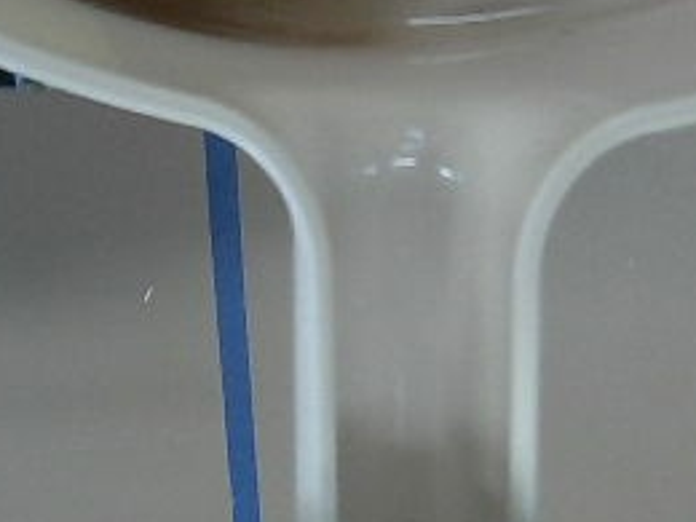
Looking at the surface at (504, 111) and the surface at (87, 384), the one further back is the surface at (87, 384).
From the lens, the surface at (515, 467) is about one hundred fifty-two millimetres away.
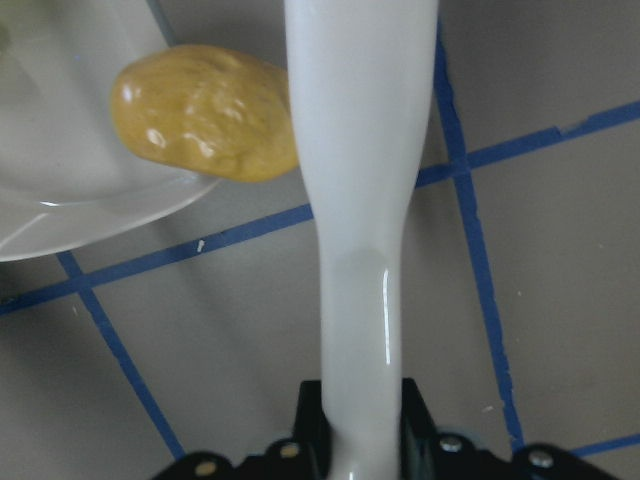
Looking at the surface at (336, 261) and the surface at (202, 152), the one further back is the surface at (202, 152).
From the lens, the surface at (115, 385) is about three hundred nineteen millimetres away.
